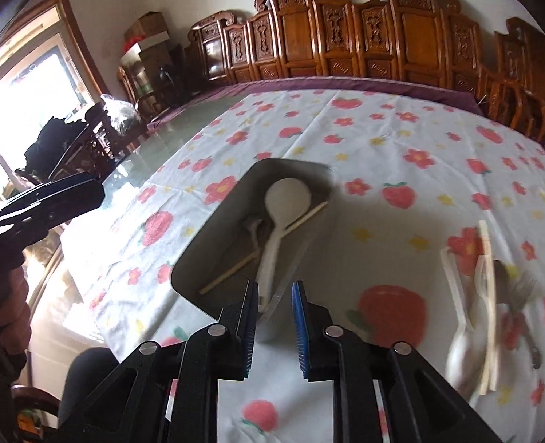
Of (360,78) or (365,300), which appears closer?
(365,300)

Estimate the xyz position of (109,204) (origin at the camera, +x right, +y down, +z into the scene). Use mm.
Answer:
(-461, -56, 511)

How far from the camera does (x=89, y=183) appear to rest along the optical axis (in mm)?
106

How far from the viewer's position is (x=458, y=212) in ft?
0.740

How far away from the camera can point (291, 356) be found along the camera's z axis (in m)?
0.183

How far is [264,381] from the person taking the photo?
0.565 ft

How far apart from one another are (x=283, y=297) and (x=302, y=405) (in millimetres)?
106

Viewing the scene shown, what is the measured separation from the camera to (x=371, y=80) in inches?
35.47

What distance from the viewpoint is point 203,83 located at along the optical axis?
5.126 ft

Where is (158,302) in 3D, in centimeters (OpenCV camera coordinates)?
(-15.4, 10.7, 26.0)

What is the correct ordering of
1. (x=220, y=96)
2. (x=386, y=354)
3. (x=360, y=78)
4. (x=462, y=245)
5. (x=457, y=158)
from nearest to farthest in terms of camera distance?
1. (x=386, y=354)
2. (x=462, y=245)
3. (x=457, y=158)
4. (x=360, y=78)
5. (x=220, y=96)

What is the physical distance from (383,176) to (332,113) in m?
0.254

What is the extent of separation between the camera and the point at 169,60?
1.442 metres

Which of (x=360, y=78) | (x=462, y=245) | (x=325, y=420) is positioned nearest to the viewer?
(x=325, y=420)

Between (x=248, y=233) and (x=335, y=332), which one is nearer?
(x=335, y=332)

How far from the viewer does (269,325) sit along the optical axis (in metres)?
0.173

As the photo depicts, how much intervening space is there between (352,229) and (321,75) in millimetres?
1231

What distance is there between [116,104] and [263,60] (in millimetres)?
1303

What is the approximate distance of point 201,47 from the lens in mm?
1336

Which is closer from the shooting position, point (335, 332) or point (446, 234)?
point (335, 332)

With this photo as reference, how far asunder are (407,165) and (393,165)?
0.025 m

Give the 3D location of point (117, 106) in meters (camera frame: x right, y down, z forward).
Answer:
(-1.338, -1.014, 1.402)

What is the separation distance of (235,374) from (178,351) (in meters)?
0.024
